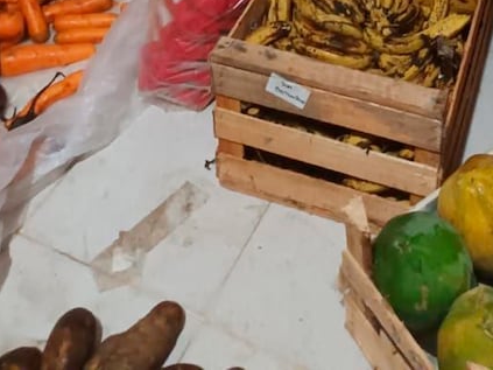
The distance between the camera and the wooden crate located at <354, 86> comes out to 1.8 m.
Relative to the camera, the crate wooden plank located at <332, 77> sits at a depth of 1.8 m.
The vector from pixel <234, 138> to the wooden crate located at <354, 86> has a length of 0.2 m.
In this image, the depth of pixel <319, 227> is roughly 2.0 m.
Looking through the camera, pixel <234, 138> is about 1.9 m away.
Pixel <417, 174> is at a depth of 1.9 m.
